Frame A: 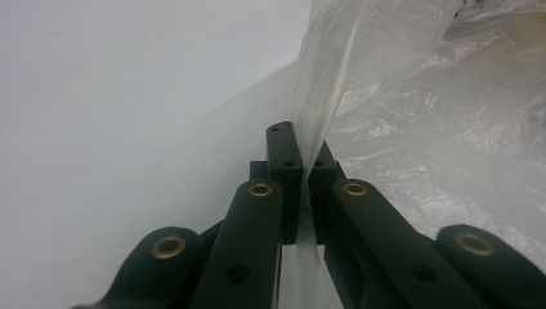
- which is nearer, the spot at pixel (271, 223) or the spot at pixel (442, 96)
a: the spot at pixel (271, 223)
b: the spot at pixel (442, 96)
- a: the spot at pixel (271, 223)
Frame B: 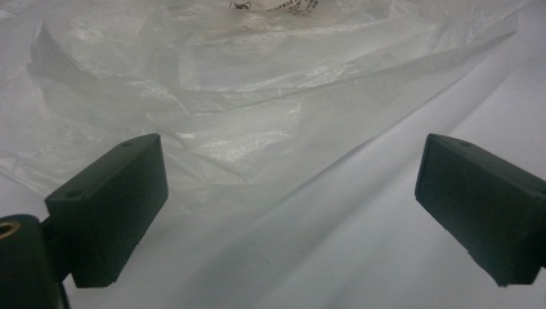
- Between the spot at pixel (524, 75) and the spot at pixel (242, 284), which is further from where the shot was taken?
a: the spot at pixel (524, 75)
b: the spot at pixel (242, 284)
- a: the spot at pixel (524, 75)
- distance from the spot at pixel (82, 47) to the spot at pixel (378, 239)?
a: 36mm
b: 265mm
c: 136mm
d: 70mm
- b: 265mm
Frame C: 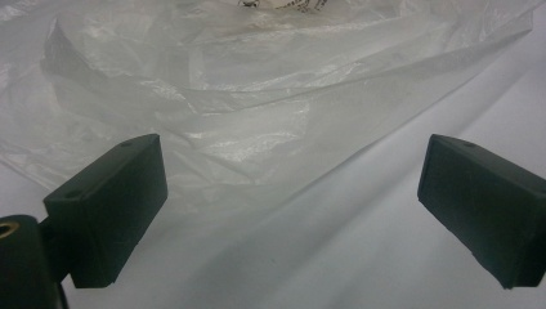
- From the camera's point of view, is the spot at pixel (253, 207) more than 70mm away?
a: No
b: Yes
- b: Yes
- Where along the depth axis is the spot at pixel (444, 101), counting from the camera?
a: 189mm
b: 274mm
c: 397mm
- a: 189mm
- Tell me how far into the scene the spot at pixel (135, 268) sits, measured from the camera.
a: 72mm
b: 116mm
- b: 116mm
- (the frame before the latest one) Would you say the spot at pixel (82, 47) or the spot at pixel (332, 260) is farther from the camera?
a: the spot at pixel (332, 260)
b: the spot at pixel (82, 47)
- b: the spot at pixel (82, 47)
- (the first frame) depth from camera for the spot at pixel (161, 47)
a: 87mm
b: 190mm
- b: 190mm
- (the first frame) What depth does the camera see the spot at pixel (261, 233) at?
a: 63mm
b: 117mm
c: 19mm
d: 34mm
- a: 63mm
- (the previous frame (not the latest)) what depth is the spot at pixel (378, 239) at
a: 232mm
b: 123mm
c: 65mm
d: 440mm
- b: 123mm
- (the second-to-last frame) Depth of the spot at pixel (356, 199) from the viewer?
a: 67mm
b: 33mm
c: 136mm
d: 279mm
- c: 136mm
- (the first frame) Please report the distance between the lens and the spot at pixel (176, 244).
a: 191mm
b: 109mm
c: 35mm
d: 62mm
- d: 62mm
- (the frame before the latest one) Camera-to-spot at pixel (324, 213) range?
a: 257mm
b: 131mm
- b: 131mm
